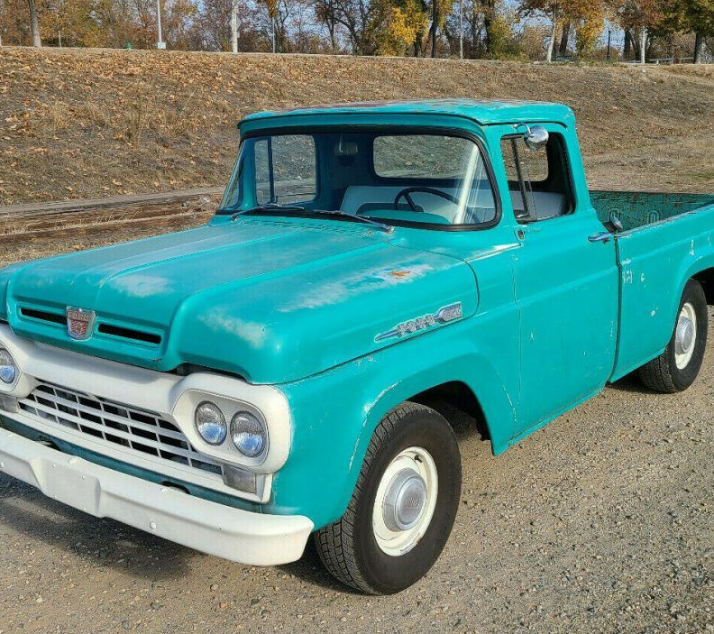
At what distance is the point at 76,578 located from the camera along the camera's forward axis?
338cm

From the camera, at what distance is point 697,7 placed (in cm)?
5027

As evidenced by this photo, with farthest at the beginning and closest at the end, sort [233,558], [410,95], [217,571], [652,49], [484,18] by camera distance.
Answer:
[652,49]
[484,18]
[410,95]
[217,571]
[233,558]

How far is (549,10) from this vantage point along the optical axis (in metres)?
42.6

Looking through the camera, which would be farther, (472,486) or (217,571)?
(472,486)

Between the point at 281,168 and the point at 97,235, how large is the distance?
6.75 m

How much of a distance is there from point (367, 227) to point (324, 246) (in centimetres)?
31

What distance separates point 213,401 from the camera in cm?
270

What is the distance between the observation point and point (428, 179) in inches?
156

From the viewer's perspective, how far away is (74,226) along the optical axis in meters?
10.2

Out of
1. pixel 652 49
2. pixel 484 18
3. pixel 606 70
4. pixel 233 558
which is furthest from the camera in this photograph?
pixel 652 49

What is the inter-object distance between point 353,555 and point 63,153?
13.9m

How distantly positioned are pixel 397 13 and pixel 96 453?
4800cm

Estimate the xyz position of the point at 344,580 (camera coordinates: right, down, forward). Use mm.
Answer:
(-45, 976, 3121)

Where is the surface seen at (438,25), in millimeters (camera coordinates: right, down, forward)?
(4987, -17799, 50025)

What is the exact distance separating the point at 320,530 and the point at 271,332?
0.84 meters

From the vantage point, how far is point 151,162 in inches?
629

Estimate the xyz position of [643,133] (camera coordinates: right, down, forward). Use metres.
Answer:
(8.35, -5.37, 24.04)

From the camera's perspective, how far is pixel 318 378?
2.72 m

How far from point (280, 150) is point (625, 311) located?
6.54 feet

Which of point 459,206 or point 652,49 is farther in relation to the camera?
point 652,49

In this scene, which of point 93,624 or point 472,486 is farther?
point 472,486

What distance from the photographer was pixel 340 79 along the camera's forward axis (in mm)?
25062
